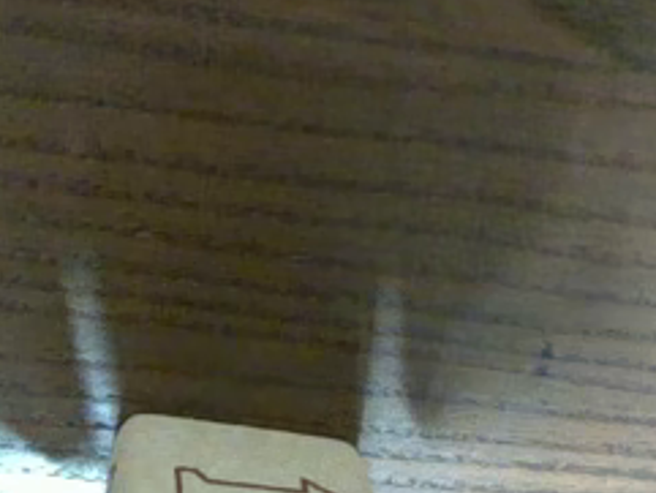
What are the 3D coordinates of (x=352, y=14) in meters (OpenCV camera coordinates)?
(0.002, -0.024, 0.093)

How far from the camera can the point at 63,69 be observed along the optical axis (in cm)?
8.9

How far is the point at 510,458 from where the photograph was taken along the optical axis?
0.115 meters

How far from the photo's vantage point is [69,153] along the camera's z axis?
92 millimetres

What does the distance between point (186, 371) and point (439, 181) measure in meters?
0.036

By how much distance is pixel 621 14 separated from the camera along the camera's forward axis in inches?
3.90

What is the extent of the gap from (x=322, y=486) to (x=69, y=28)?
0.177 feet

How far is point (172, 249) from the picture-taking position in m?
0.098

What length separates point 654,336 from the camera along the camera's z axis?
0.113 meters

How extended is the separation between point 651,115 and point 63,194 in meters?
0.066

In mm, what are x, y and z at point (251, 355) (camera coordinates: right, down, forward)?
(-9, 13, 103)

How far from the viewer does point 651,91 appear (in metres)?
0.103

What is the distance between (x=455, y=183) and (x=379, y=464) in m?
0.037

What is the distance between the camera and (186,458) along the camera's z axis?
3.71 inches

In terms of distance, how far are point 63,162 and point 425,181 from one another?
4.0 centimetres

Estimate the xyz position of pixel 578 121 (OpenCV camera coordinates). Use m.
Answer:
(0.028, -0.014, 0.102)

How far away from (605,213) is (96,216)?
5.9cm

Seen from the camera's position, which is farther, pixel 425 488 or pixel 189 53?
pixel 425 488

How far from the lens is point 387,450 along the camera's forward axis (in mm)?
111
